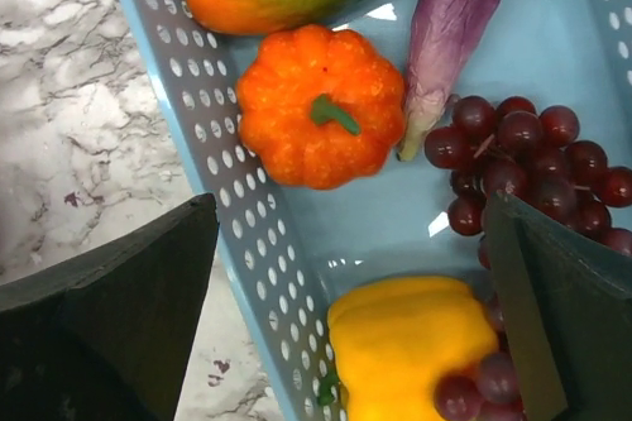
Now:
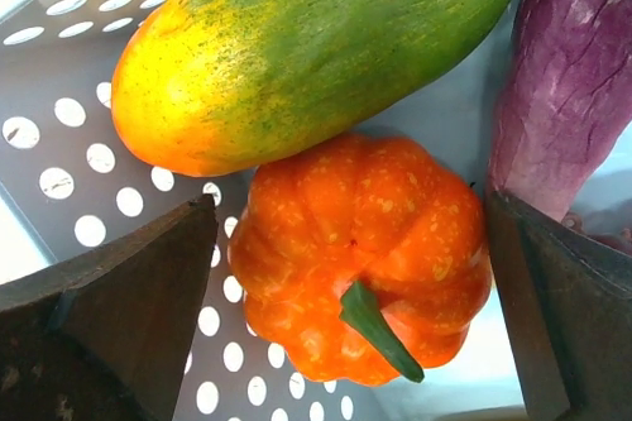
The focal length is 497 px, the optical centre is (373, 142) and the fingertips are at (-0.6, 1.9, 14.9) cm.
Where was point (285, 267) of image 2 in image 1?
[278, 83]
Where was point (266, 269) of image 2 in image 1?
[265, 84]
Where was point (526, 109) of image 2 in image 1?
[431, 7]
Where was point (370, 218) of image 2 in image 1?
[337, 53]
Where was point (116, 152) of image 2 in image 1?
[177, 7]
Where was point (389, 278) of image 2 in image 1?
[343, 92]
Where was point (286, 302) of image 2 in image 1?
[275, 107]
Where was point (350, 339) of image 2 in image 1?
[313, 137]
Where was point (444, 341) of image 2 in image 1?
[373, 142]
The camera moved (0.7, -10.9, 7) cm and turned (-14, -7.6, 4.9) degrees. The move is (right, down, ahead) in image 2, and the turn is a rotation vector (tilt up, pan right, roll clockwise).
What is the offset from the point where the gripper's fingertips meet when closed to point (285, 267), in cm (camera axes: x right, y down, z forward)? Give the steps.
Match in image 1: (278, 83)
Lens distortion: small
Corrected for the turn = (278, 83) rotated by (14, 7.6, -4.9) degrees = (331, -38)
Disparity in y = -38 - 267 = -305 px
Pixels from centre = -38 - 142 = -180 px
Depth = (focal length * move down - pixels from centre * move ahead) / disparity = (497 * (-10.9) - (-180) * 7) / (-305) = (-5417.3 - (-1260)) / (-305) = -4157.3 / (-305) = 13.6 cm
Right of the camera = (x - centre x) * depth / focal length = (285 - 373) * 13.6 / 497 = -2.4 cm
Down from the camera = (y - centre y) * depth / focal length = (267 - 142) * 13.6 / 497 = 3.4 cm
From the fingertips = (right, down, depth) - fingertips = (-2.4, 3.4, 13.6) - (-0.6, 1.9, 14.9) = (-1.8, 1.5, -1.3) cm
Would closing now pinch that exact spot? yes
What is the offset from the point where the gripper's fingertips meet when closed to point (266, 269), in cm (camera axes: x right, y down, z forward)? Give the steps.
Match in image 1: (265, 84)
Lens distortion: small
Corrected for the turn = (265, 84) rotated by (14, 7.6, -4.9) degrees = (318, -35)
Disparity in y = -35 - 269 = -304 px
Pixels from centre = -35 - 142 = -177 px
Depth = (focal length * move down - pixels from centre * move ahead) / disparity = (497 * (-10.9) - (-177) * 7) / (-304) = (-5417.3 - (-1239)) / (-304) = -4178.3 / (-304) = 13.7 cm
Right of the camera = (x - centre x) * depth / focal length = (266 - 373) * 13.7 / 497 = -2.9 cm
Down from the camera = (y - centre y) * depth / focal length = (269 - 142) * 13.7 / 497 = 3.5 cm
From the fingertips = (right, down, depth) - fingertips = (-2.9, 3.5, 13.7) - (-0.6, 1.9, 14.9) = (-2.3, 1.6, -1.2) cm
Would closing now pinch that exact spot? maybe
